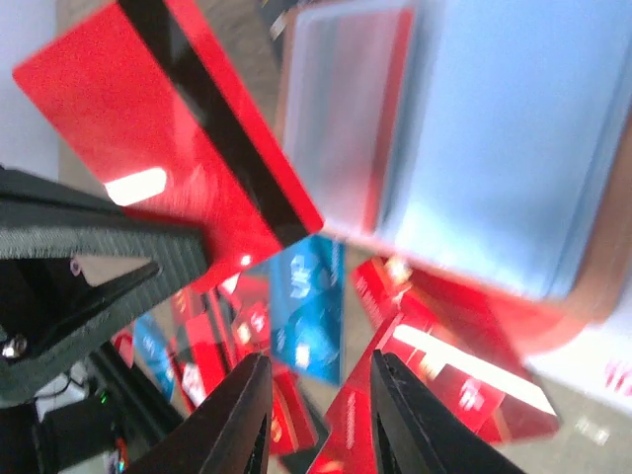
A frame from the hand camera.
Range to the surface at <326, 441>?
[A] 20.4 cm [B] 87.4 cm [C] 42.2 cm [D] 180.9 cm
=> A
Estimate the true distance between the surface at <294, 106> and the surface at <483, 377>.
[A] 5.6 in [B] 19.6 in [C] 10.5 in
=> A
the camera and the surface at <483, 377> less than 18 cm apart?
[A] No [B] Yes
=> B
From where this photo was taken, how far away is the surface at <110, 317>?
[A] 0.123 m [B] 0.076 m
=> A
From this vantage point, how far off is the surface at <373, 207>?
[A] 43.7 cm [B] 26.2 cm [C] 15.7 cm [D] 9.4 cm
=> C
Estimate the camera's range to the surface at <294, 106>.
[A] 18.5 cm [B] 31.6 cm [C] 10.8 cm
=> A
